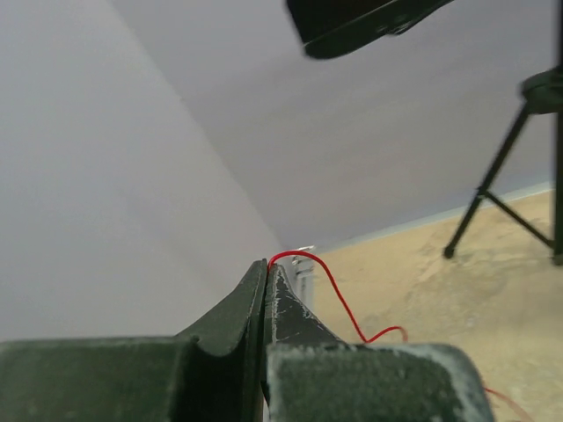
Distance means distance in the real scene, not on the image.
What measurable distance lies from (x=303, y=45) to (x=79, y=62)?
0.941ft

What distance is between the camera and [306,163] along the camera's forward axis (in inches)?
24.66

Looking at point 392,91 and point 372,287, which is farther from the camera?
point 372,287

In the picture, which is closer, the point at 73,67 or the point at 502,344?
the point at 73,67

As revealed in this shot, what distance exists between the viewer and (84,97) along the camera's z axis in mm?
379

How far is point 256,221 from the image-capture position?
2.248ft

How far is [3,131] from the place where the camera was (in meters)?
0.290

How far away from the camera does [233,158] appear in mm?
630

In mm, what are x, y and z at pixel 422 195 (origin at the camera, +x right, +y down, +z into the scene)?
(257, -35, 648)

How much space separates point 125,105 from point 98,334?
0.280m

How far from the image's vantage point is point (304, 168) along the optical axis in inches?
24.96

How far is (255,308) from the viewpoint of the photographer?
9.3 centimetres

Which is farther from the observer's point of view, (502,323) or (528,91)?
(502,323)

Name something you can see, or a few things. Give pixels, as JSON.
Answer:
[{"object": "red wire", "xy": [348, 315]}]

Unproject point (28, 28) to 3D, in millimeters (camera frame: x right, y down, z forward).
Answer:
(-259, -186, 341)

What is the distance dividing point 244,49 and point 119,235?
32.1cm

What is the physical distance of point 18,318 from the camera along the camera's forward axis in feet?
0.852

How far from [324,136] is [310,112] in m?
0.051
